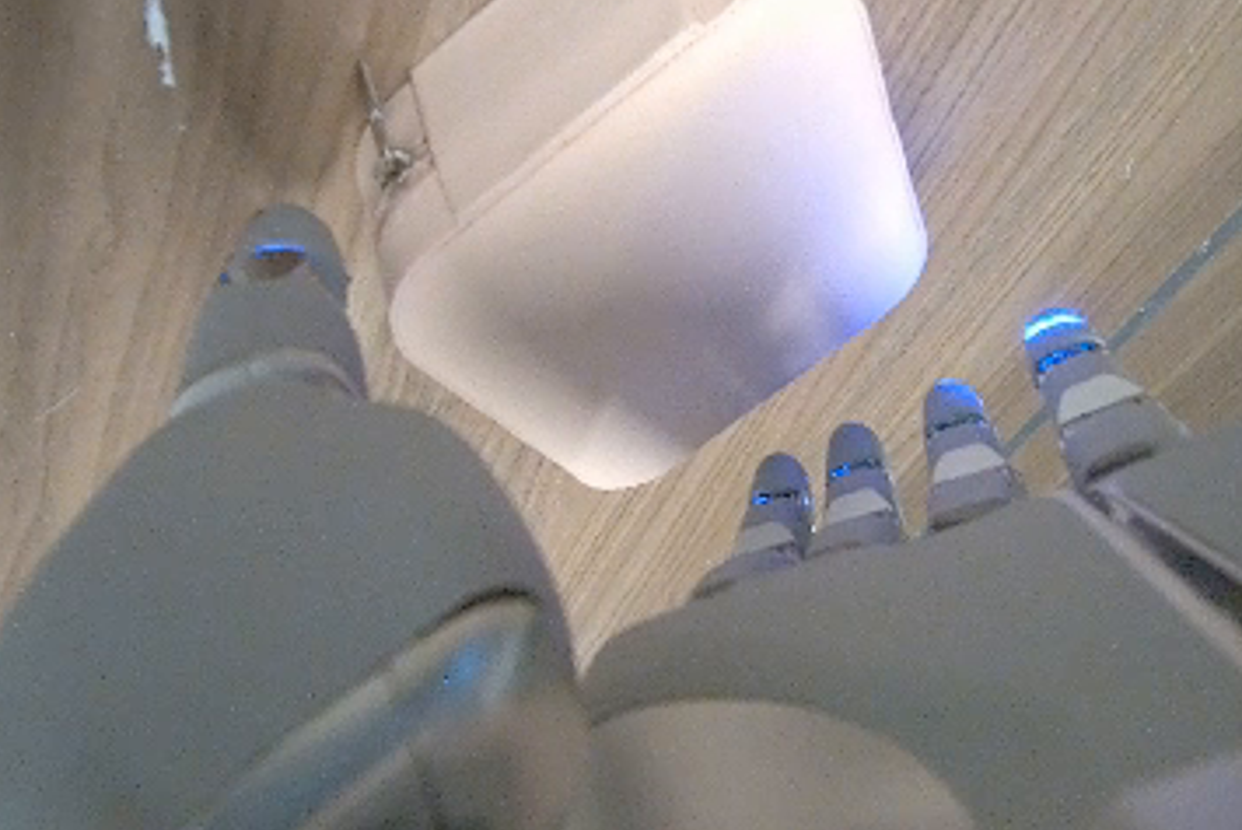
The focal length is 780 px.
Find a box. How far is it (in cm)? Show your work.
Pixel: (648, 173)
Endpoints: (403, 355), (870, 21)
Size in pixels = √((870 - 403)² + (355 - 21)²) = 574 px
Physical size ≈ 9.9 cm
Distance = focal length · physical size / size in pixels = 780 · 9.9 / 574 = 13.5 cm
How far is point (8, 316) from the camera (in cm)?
16.3
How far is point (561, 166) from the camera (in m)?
0.132
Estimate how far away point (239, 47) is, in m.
0.146
